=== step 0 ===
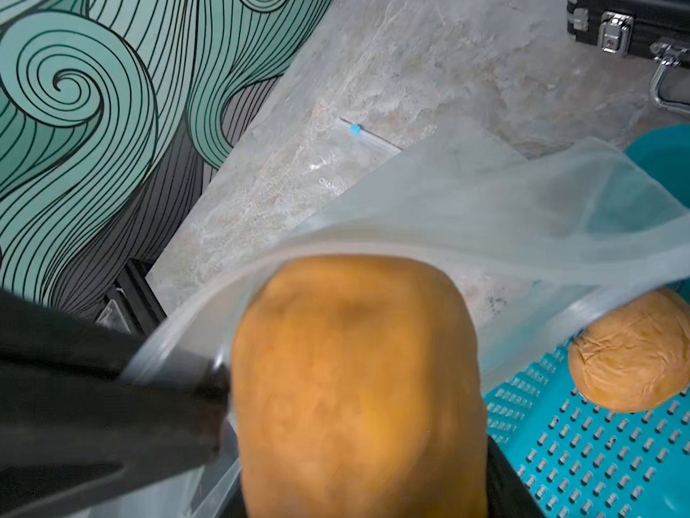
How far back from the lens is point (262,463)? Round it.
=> 7 centimetres
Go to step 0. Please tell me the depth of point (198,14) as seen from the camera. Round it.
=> 54 centimetres
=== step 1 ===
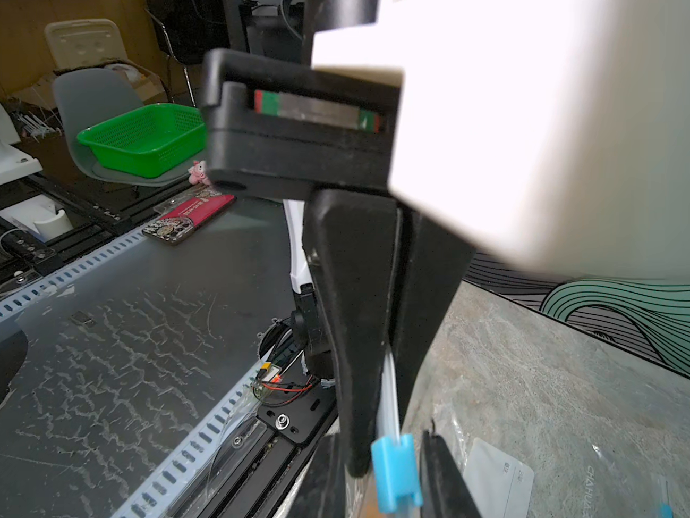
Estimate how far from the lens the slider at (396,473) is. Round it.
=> 9 centimetres
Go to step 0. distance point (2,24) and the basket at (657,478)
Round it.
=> 74 centimetres
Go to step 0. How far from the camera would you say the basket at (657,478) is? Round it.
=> 23 centimetres
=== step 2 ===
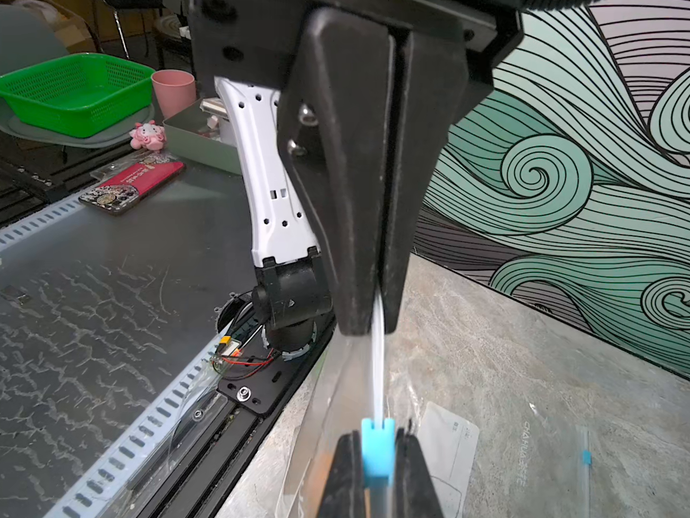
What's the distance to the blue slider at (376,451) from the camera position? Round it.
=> 9 centimetres
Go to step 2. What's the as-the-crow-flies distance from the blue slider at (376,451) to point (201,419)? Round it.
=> 40 centimetres
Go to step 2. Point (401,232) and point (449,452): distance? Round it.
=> 42 centimetres
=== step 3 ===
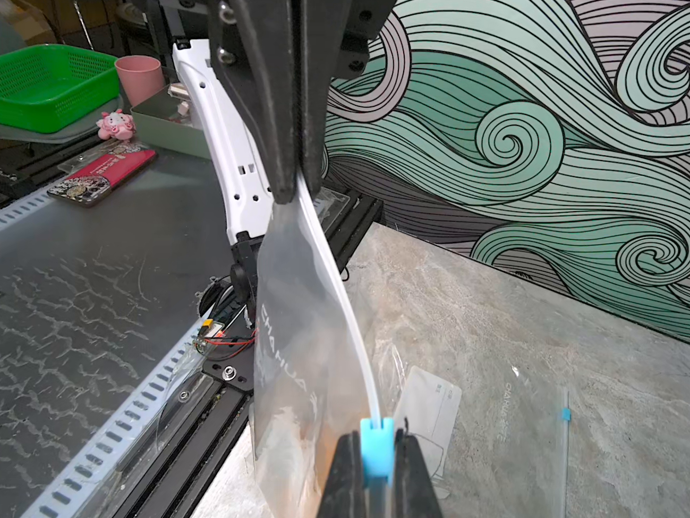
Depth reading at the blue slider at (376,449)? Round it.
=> 9 centimetres
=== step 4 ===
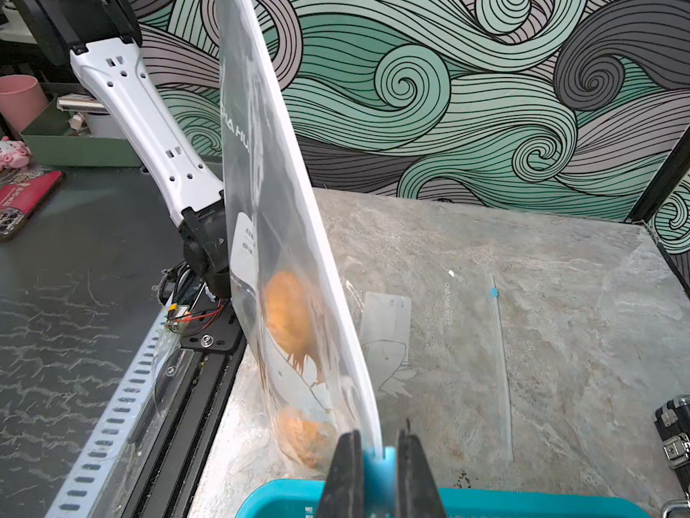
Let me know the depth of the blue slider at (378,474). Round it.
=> 9 centimetres
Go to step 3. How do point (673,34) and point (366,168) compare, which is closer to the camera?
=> point (673,34)
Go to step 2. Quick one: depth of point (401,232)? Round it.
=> 10 centimetres
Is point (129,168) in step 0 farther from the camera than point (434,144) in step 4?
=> no
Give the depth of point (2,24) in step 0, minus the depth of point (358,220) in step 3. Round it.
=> -23 centimetres
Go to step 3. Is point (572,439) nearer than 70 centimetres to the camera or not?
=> yes
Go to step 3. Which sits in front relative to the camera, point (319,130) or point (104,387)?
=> point (319,130)
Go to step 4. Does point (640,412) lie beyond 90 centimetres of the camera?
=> no
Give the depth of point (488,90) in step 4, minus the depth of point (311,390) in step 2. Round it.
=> 15 centimetres
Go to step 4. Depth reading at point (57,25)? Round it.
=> 39 centimetres
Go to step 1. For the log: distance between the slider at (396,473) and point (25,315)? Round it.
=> 67 centimetres
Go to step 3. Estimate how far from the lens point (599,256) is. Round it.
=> 58 centimetres
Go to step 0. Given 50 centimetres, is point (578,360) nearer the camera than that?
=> yes
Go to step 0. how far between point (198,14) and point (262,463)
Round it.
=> 63 centimetres
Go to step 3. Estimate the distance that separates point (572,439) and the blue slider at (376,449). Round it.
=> 48 centimetres
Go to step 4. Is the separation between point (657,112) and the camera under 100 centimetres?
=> yes
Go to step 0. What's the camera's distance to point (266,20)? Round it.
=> 60 centimetres
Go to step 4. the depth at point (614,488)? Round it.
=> 39 centimetres
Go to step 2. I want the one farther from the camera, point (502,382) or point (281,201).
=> point (502,382)
